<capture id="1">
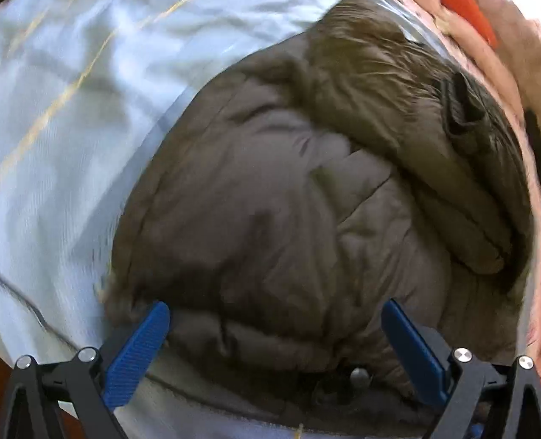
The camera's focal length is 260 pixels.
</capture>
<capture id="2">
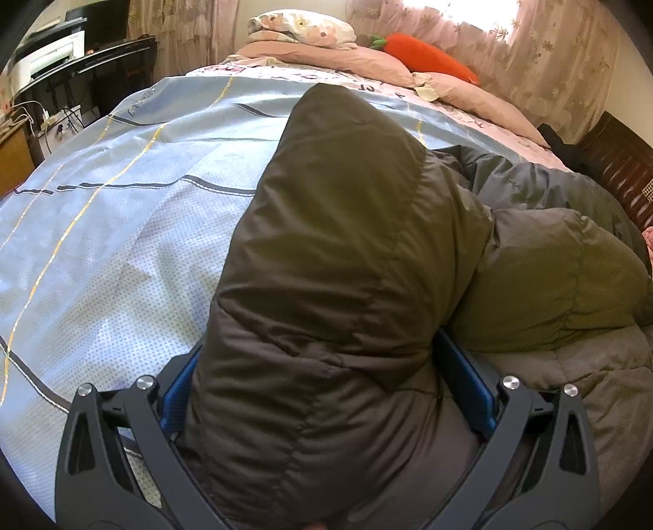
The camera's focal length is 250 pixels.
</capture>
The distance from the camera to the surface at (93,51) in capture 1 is 154 mm.
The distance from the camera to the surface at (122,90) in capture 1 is 158 mm.
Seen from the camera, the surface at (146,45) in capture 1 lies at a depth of 174 mm.
